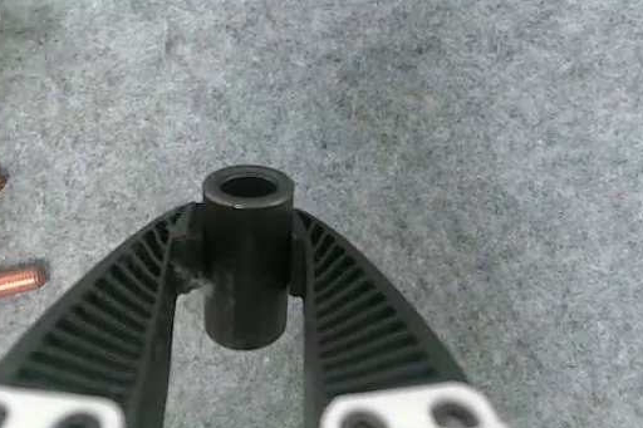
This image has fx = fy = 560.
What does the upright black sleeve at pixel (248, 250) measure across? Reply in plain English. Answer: The estimated width of the upright black sleeve at pixel (248, 250) is 2.7 cm.
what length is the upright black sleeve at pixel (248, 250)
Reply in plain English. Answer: Taking its longest dimension, the upright black sleeve at pixel (248, 250) measures about 4.2 cm.
